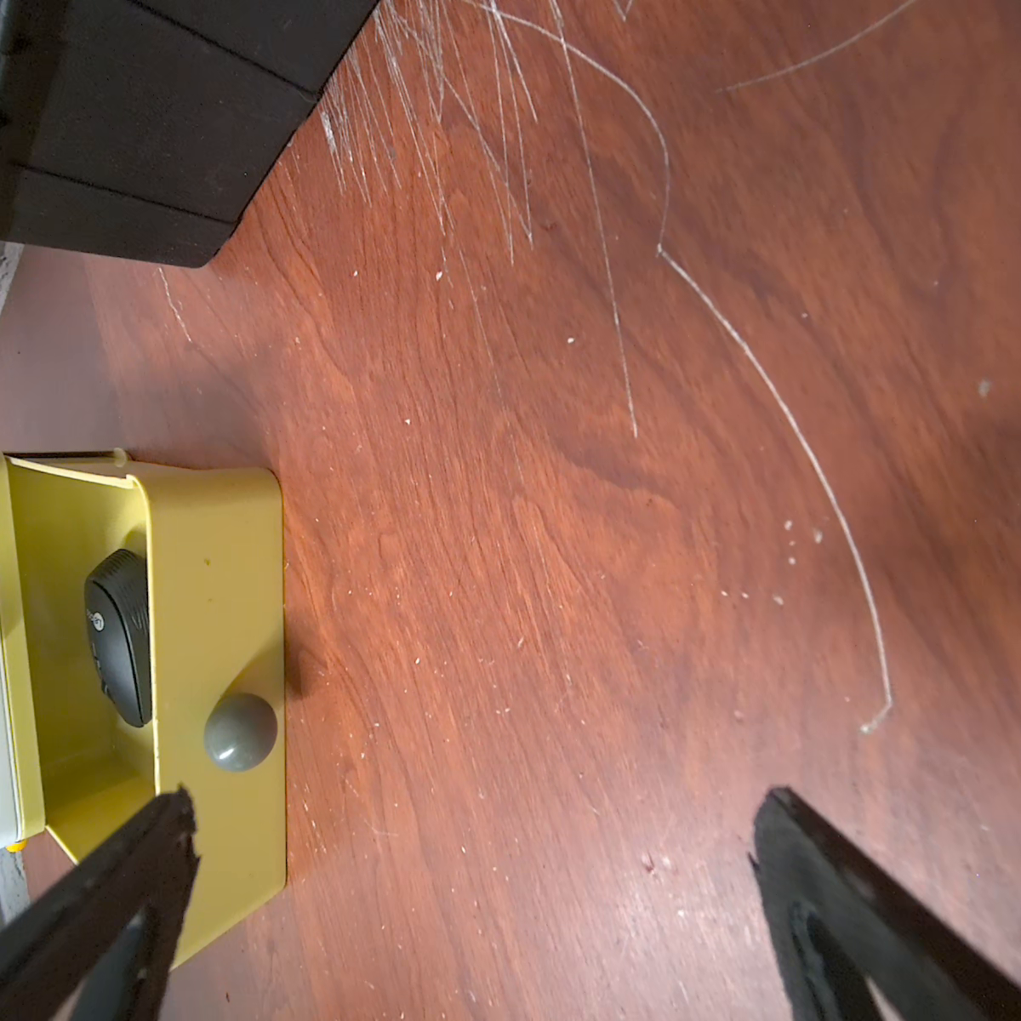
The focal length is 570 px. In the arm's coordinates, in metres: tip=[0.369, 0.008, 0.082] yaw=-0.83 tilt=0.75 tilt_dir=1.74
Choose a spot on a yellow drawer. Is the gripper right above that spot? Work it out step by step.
Yellow drawer: pixel (219, 566)
Spot straight below the gripper: (648, 690)
Gap right in the image ≈ -0.170 m
Gap up in the image ≈ 0.014 m
Image right, in the arm's axes = (cos(yaw), sin(yaw)) = (cos(-0.83), sin(-0.83)) = (0.675, -0.738)
Image up, in the arm's axes = (-sin(yaw), cos(yaw)) = (0.738, 0.675)
Move = gap right · image right + gap up · image up = -0.170 · (0.675, -0.738) + 0.014 · (0.738, 0.675) = (-0.104, 0.135) m
New position = tip + move = (0.369, 0.008) + (-0.104, 0.135) = (0.265, 0.143) m
Length of the move = √((-0.104)² + 0.135²) = 0.170 m
Lined up (within 0.02 m)? 0.170 ≥ 0.02, so no
